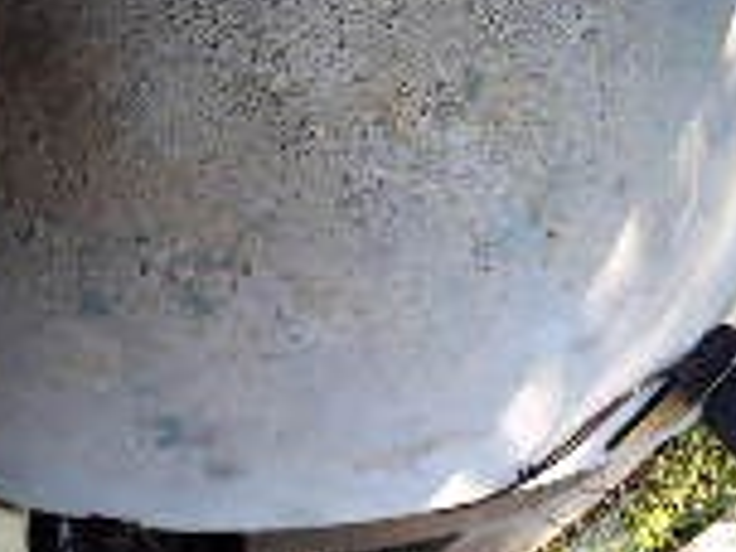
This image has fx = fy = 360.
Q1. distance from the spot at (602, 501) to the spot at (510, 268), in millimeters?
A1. 5061 millimeters

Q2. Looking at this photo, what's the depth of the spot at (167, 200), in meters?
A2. 0.11 meters

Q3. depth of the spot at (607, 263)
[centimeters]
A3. 19 centimeters

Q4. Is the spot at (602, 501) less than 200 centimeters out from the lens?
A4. nope

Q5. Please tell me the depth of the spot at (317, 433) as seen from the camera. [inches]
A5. 8 inches

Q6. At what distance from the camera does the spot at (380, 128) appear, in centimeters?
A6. 11 centimeters

